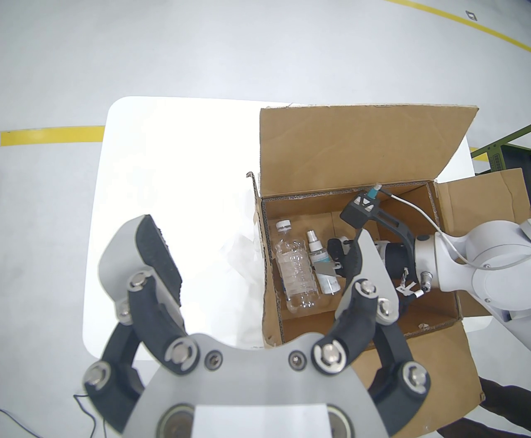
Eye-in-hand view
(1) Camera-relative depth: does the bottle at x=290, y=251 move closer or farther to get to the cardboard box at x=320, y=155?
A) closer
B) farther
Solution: A
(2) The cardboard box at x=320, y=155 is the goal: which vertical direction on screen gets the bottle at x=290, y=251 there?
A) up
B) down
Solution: A
